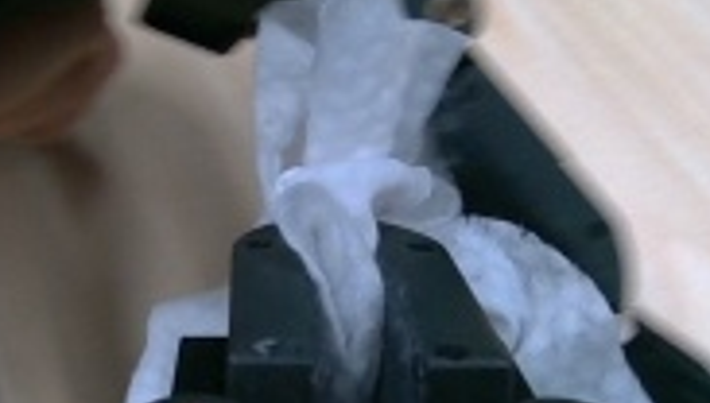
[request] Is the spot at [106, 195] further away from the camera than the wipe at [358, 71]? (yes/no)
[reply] yes
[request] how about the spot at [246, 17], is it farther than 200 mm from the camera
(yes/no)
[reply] no
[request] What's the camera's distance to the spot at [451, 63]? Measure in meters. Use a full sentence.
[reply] Looking through the camera, the spot at [451, 63] is about 0.099 m away.
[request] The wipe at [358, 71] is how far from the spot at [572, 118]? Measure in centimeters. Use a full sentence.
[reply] The 3D distance between the spot at [572, 118] and the wipe at [358, 71] comes to 11.2 cm.
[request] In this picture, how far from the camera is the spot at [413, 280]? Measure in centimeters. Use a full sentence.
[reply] The distance between the lens and the spot at [413, 280] is 8.5 cm.
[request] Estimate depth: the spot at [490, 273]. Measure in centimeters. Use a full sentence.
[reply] From the lens, the spot at [490, 273] is about 9.7 cm away.
